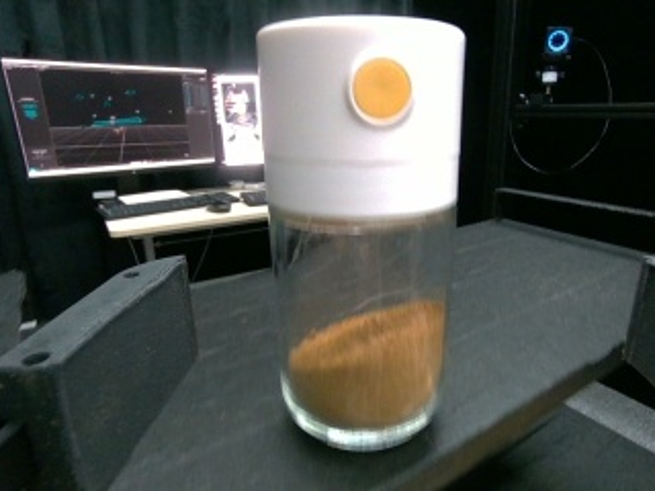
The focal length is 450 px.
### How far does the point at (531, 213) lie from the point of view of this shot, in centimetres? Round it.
The depth is 138 centimetres.

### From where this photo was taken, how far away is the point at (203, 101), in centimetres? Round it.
Approximately 158 centimetres.

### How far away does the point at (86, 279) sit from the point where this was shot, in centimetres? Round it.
Roughly 167 centimetres from the viewpoint.

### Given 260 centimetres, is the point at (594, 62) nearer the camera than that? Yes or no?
yes

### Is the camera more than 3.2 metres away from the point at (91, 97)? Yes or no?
no

